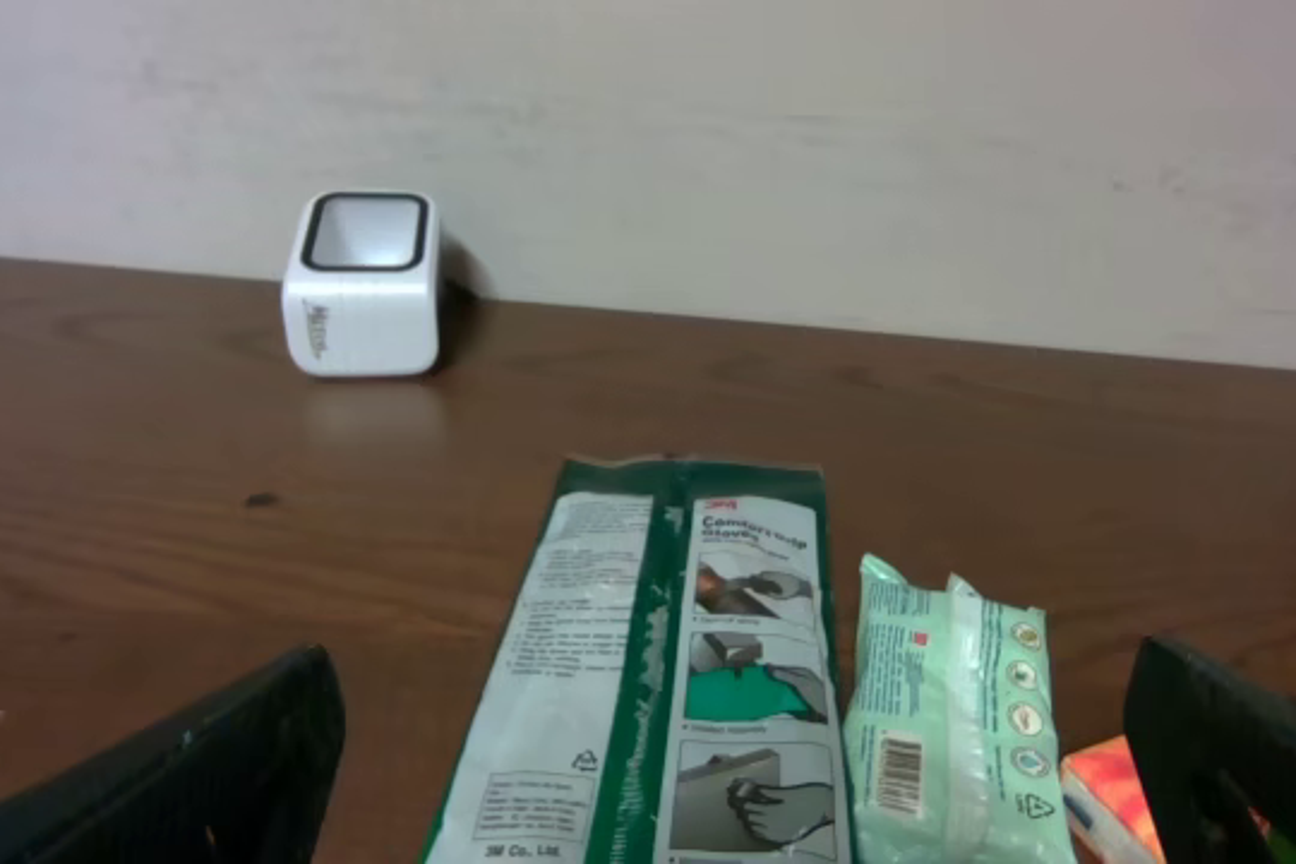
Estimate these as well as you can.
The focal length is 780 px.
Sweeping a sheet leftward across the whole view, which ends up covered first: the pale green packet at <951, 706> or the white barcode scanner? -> the pale green packet
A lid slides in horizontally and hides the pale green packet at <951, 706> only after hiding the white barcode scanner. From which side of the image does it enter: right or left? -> left
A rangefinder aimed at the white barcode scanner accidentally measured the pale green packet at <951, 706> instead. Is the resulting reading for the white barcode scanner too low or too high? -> too low
